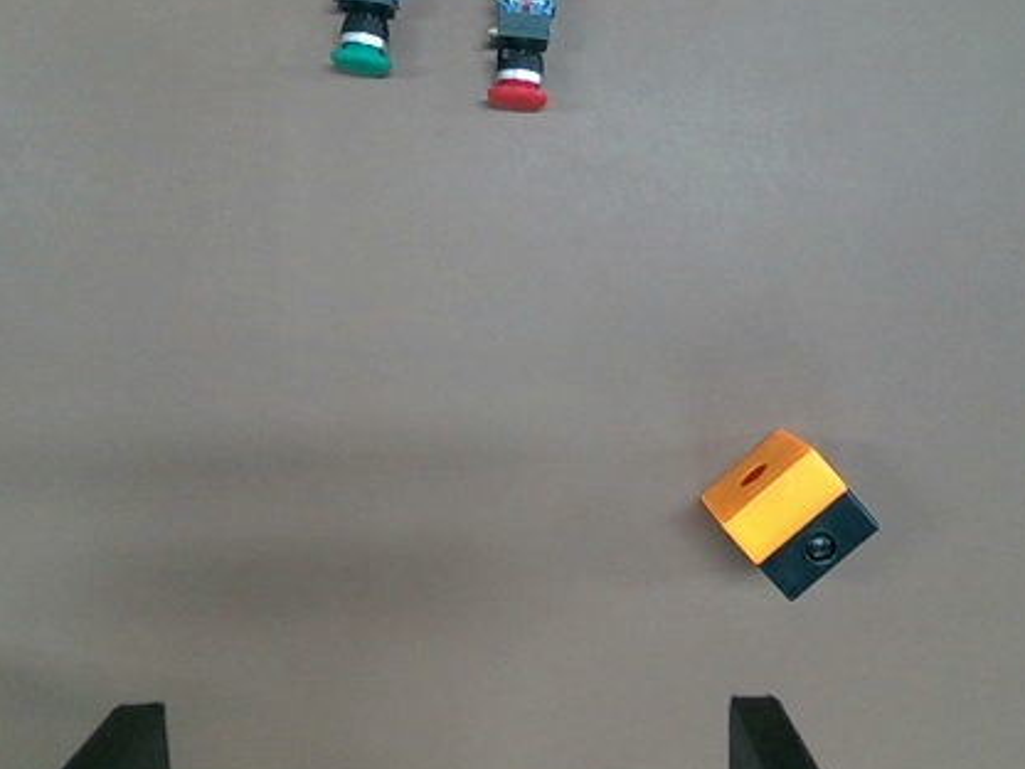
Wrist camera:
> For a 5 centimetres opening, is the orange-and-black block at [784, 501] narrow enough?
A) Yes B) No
B
